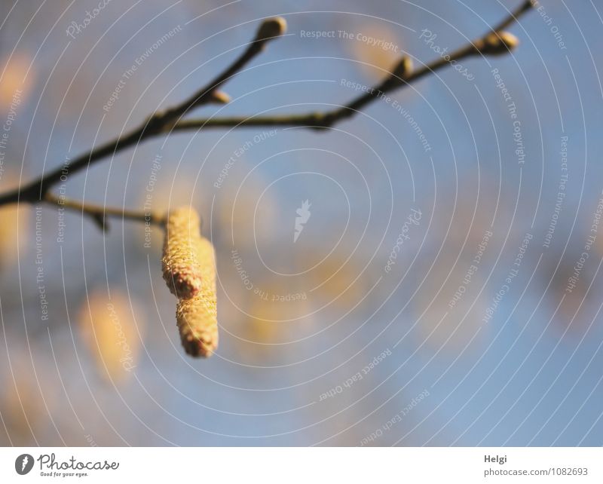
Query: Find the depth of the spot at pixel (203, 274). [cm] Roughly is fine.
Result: Maybe 22 centimeters.
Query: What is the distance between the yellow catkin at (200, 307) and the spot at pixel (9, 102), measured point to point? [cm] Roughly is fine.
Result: Just about 14 centimeters.
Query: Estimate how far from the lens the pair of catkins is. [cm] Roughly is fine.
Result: Its depth is about 21 centimeters.
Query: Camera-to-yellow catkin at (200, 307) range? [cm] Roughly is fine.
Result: Close to 21 centimeters.
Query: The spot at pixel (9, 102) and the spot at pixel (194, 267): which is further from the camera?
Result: the spot at pixel (9, 102)
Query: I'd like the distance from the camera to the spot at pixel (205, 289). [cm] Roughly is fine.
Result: Estimated at 22 centimeters.
